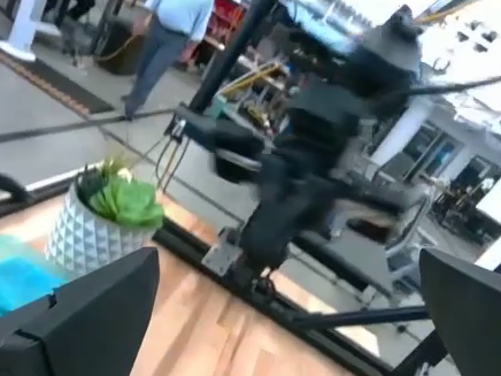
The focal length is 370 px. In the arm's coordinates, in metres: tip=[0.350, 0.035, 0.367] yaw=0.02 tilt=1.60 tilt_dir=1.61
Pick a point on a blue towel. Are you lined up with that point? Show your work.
Blue towel: at (12, 282)
Spot straight below the gripper: below the picture
Gap right in the picture ≈ -0.150 m
Gap up in the picture ≈ 0.259 m
Picture right, in the arm's axes = (cos(yaw), sin(yaw)) = (cos(0.02), sin(0.02)) = (1.000, 0.020)
Picture up, in the arm's axes = (-sin(yaw), cos(yaw)) = (-0.020, 1.000)
Move = gap right * picture right + gap up * picture up = -0.150 * (1.000, 0.020) + 0.259 * (-0.020, 1.000) = (-0.155, 0.256) m
New position = tip + move = (0.350, 0.035) + (-0.155, 0.256) = (0.195, 0.291) m
Length of the move = sqrt((-0.155)^2 + 0.256^2) = 0.299 m
Lined up (within 0.02 m)? 0.299 >= 0.02, so no
